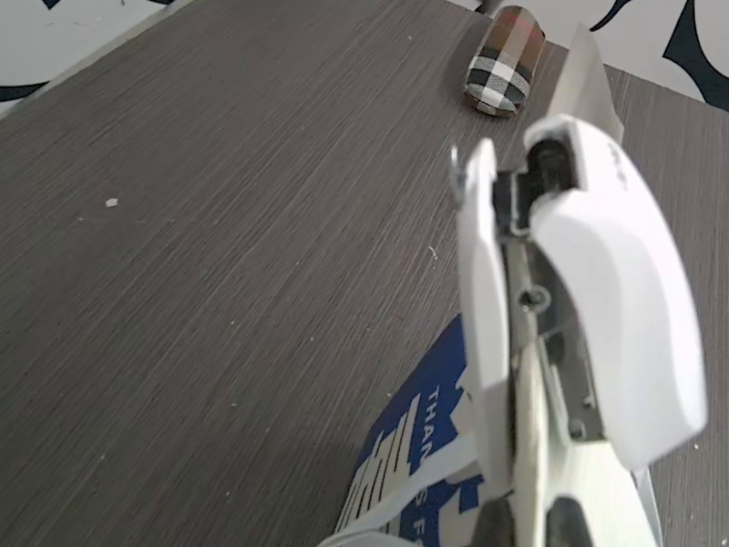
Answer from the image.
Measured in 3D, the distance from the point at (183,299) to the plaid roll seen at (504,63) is 32.3 centimeters.
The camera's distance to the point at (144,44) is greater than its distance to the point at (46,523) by 22.8 centimeters.
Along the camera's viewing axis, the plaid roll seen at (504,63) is 53.0 centimeters out.
